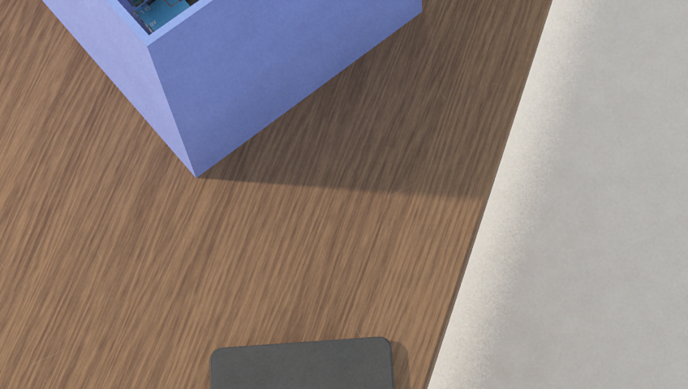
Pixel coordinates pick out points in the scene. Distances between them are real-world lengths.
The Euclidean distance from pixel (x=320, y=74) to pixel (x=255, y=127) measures 7 centimetres.
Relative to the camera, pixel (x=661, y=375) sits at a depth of 190 centimetres.
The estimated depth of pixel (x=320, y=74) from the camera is 114 centimetres.
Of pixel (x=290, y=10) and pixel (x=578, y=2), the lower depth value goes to pixel (x=290, y=10).
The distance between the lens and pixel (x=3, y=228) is 111 centimetres.
